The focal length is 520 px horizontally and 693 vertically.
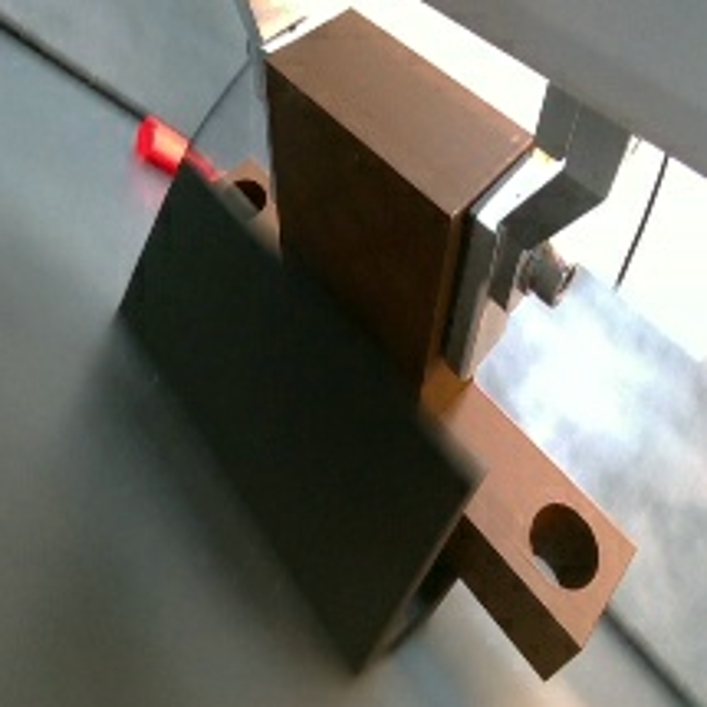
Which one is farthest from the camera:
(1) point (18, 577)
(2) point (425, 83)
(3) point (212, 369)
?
(3) point (212, 369)

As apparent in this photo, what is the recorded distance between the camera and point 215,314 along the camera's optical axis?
0.502 ft

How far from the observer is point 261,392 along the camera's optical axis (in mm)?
143

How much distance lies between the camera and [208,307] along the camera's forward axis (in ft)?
0.507

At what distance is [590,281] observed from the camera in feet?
1.419

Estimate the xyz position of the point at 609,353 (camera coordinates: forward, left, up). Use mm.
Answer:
(395, -196, 0)

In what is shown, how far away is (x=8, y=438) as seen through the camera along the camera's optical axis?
0.102 meters

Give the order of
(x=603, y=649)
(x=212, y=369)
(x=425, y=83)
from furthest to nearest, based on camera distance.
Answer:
(x=603, y=649)
(x=212, y=369)
(x=425, y=83)

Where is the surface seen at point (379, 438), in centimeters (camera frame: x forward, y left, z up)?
(12.5, -0.6, -1.6)

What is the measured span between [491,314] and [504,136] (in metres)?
0.031

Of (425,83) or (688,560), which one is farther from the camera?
(688,560)

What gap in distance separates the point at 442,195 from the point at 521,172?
0.070 ft

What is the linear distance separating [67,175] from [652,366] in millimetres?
399

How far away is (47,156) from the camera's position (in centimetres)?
23.7

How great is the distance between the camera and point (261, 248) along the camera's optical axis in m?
0.147

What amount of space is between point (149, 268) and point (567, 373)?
0.313 meters

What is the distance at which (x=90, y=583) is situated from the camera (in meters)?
0.092

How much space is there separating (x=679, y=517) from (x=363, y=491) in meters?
0.297

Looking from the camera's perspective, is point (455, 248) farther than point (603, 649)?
No

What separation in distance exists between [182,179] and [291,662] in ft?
0.375

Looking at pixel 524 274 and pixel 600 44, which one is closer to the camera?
pixel 600 44

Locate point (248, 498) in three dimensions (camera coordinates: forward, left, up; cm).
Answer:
(14.1, 2.9, -3.0)

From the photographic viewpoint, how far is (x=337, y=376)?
132 millimetres
